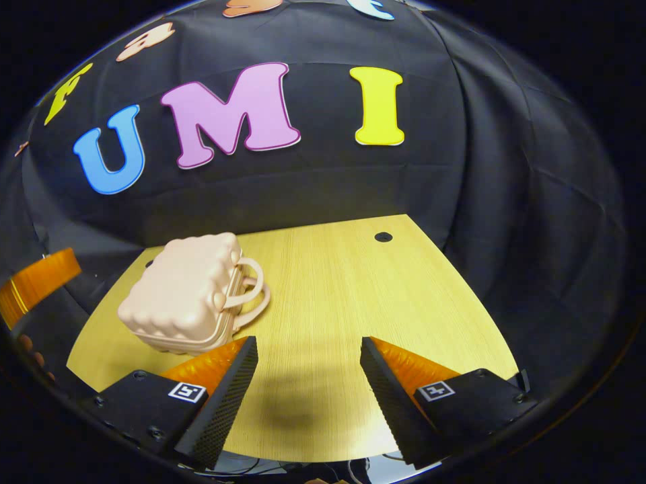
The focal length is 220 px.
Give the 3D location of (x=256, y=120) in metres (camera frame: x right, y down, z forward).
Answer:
(-0.163, -0.357, 0.450)

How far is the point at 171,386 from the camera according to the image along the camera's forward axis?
2.08 inches

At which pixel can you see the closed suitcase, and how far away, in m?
(188,301), 0.272 m

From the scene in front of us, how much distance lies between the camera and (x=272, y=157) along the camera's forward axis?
536 millimetres

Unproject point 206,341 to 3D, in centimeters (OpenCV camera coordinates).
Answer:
(-18.0, 17.8, 26.8)

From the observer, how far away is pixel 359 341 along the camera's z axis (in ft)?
1.176

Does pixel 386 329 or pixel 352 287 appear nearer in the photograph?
pixel 386 329

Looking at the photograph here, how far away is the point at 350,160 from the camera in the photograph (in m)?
0.583

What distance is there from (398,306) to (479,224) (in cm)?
54.9

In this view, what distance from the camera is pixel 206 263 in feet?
1.162

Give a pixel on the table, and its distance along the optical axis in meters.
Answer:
(356,288), 0.484 meters

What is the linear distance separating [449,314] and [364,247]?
1.072 ft

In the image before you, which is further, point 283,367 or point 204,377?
point 283,367

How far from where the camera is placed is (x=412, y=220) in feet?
2.358

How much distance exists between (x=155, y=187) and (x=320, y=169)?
1.713 ft

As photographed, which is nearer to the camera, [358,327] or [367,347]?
[367,347]

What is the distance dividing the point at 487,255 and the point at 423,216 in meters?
0.322

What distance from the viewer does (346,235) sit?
67.7cm

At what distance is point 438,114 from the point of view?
51.1cm
